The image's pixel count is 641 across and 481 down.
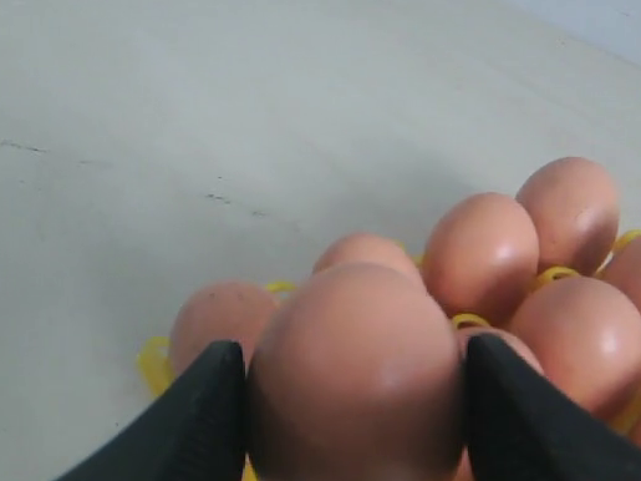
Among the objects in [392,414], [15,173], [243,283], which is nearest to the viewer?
[392,414]

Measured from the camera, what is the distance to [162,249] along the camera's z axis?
0.301 meters

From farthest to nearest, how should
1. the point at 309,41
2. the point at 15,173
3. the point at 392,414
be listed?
1. the point at 309,41
2. the point at 15,173
3. the point at 392,414

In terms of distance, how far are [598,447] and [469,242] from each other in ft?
0.466

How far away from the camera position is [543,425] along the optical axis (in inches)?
3.29

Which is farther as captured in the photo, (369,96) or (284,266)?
(369,96)

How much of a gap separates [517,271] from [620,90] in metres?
0.297

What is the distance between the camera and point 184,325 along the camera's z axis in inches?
7.25

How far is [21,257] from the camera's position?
29.4 cm

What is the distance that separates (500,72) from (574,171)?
0.239 metres

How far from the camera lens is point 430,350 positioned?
0.331 feet

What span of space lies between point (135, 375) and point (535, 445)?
198mm

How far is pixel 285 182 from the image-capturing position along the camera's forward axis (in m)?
0.343

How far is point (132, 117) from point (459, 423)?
33.0 cm

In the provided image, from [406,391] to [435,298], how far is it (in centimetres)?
13.3

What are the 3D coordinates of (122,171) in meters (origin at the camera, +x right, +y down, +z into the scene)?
(-0.109, -0.038, 0.344)

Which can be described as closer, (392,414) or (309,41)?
(392,414)

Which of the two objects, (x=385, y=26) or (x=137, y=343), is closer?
(x=137, y=343)

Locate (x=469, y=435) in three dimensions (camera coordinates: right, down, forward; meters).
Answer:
(0.027, 0.036, 0.114)

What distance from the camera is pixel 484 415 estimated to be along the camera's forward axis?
10.4cm

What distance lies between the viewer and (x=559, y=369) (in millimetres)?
181

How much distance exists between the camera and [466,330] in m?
0.180

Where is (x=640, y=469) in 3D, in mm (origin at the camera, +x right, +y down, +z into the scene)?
(37, 27, 72)
